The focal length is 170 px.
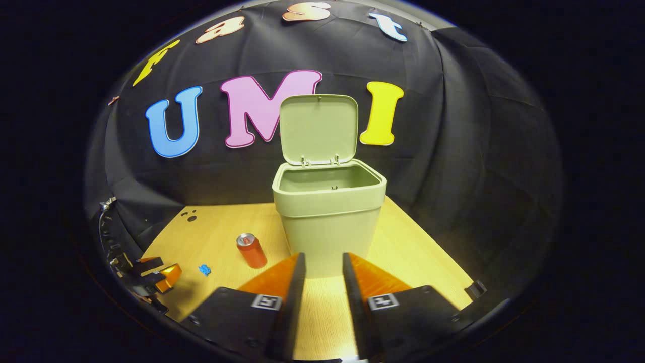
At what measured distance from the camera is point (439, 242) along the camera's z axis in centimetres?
66.4

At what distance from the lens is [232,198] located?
2.150 feet

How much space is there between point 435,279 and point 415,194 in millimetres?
579

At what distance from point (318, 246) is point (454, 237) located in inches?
29.67

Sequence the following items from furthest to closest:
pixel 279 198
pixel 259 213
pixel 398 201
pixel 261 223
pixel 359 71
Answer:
pixel 398 201 → pixel 259 213 → pixel 261 223 → pixel 359 71 → pixel 279 198

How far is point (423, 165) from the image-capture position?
26.65 inches

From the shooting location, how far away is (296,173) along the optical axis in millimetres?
396

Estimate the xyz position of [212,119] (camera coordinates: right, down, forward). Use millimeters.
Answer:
(-381, -263, 418)

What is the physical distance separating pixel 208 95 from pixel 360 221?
0.63 m

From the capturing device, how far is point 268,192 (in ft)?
2.17

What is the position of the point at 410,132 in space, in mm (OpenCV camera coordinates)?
(370, -259, 582)

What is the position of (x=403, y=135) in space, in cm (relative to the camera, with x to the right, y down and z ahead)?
(33.3, -24.2, 58.5)

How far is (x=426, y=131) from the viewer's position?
22.99 inches

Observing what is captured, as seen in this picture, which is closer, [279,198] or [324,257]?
[279,198]

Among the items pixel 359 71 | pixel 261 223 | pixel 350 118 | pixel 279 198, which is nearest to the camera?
pixel 279 198

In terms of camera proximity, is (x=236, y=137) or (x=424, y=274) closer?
(x=424, y=274)

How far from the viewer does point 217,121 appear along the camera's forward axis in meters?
0.43

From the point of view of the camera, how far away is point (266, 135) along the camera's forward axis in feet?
1.65

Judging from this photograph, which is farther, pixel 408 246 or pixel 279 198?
pixel 408 246

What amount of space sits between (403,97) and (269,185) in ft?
2.23

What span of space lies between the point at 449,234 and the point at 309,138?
2.719ft

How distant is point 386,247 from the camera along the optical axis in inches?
17.27

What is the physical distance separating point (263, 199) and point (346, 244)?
0.50 metres
